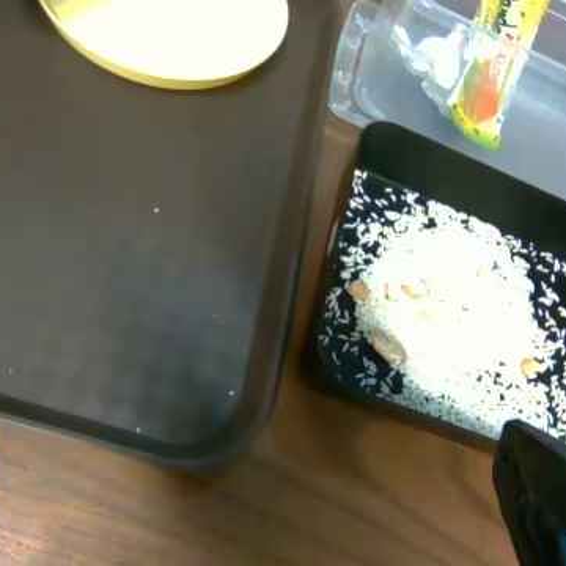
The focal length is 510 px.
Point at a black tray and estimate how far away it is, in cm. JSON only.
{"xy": [19, 244], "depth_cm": 27.8}
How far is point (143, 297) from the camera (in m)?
0.285
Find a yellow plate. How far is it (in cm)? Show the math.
Pixel: (180, 44)
Opposite edges: (73, 44), (279, 44)
Size in the image = 279 - 73 = 206 px
True size ~ 14.4 cm
Depth = focal length * true size / size in the image = 510 * 14.4 / 206 = 35.7 cm
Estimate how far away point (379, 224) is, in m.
0.350
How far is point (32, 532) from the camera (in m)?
0.228
